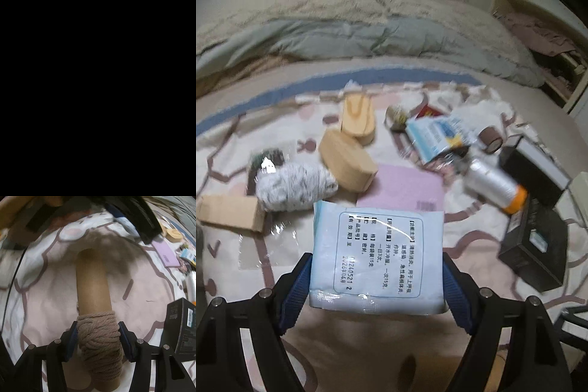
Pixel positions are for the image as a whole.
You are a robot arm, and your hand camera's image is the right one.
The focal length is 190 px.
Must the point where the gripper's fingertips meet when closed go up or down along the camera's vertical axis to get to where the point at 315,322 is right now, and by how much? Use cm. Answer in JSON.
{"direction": "down", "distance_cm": 6.9}

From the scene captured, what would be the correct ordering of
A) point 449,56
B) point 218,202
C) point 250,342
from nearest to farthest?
point 250,342 → point 218,202 → point 449,56

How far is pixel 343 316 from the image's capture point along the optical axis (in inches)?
5.16

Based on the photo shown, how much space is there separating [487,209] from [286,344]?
0.269 meters

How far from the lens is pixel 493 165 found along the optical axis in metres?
0.209

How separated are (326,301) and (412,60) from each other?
1.997 ft

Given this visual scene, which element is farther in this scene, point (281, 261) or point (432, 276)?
point (281, 261)

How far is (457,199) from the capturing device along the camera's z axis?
21.6 centimetres

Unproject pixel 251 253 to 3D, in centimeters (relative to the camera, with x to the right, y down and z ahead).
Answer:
(-14.3, 5.8, 14.2)

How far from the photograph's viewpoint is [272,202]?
0.132m

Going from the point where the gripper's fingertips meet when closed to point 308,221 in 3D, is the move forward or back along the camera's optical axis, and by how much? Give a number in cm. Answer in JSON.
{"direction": "forward", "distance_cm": 4.1}

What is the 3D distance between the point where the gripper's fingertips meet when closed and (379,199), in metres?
0.075

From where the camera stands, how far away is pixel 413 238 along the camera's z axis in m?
0.108

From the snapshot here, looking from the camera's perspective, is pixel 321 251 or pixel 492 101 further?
pixel 492 101

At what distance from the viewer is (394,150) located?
23.4 cm

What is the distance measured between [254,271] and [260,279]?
0.011 meters

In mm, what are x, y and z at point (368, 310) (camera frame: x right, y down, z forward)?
(-12, 64, 88)

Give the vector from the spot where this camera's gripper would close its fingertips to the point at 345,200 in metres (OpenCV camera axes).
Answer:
(-0.034, -0.038, 0.059)

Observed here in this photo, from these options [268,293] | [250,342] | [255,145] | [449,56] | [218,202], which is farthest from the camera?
[449,56]

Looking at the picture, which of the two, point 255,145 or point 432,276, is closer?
point 432,276

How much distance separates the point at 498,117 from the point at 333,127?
1.114ft

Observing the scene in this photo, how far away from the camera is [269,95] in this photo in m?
0.261

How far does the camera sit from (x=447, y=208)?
0.205 meters

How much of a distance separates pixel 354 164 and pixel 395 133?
11.0 centimetres

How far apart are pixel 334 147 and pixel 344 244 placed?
0.361 ft

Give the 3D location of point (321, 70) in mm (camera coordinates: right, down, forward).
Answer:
(-161, -311, 349)

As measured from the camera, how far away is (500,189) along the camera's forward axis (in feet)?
0.665
